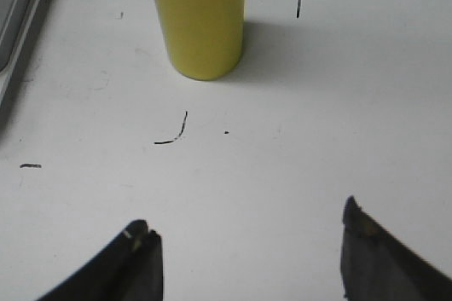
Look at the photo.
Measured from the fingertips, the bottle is 0.185 metres away.
